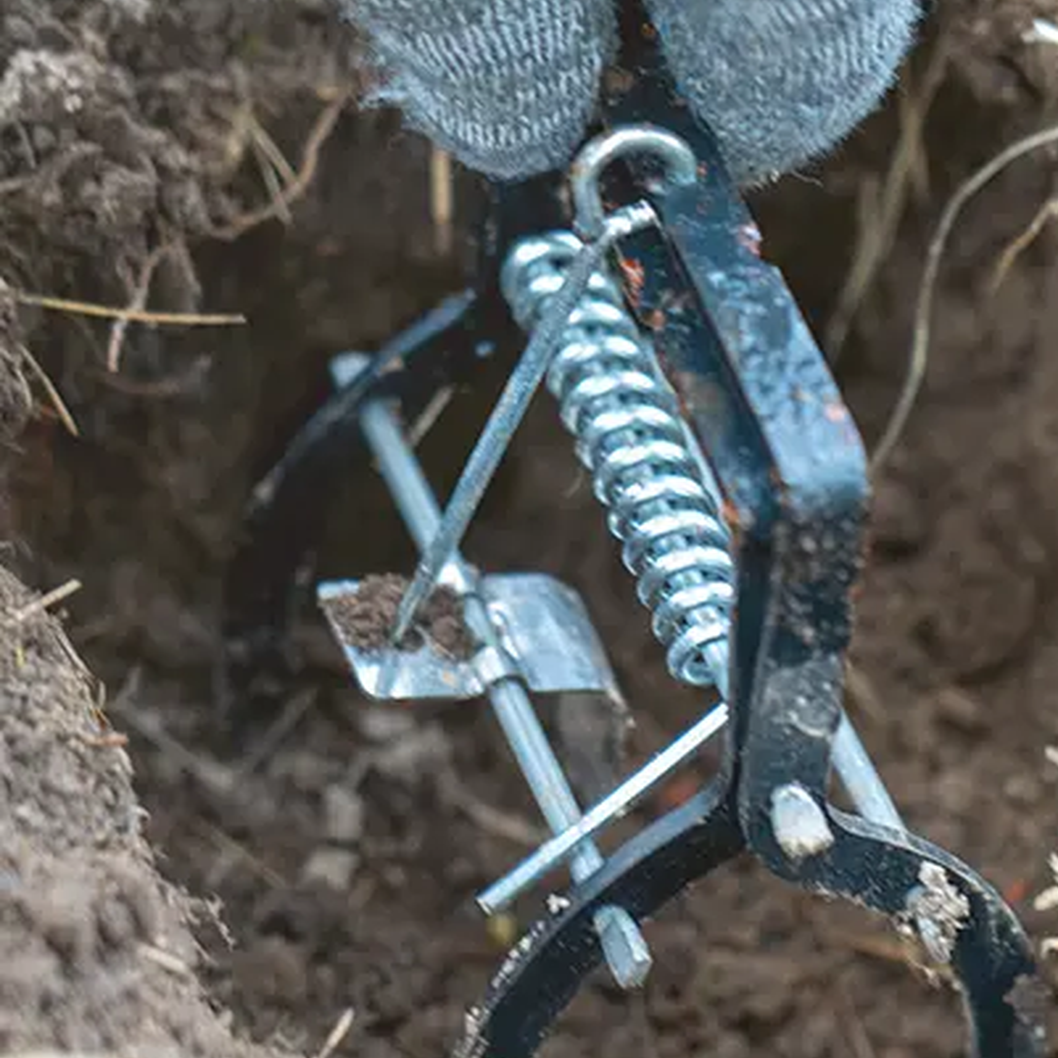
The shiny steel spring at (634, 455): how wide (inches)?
0.5 inches
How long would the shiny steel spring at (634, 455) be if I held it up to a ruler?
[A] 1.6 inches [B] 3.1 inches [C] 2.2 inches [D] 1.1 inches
[C] 2.2 inches
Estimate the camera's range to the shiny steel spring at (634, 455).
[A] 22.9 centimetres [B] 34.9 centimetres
[B] 34.9 centimetres
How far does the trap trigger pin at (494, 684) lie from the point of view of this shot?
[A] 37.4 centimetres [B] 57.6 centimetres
[A] 37.4 centimetres
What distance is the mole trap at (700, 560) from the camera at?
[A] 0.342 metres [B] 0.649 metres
[A] 0.342 metres
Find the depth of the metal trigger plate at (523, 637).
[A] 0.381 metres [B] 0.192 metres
[A] 0.381 metres
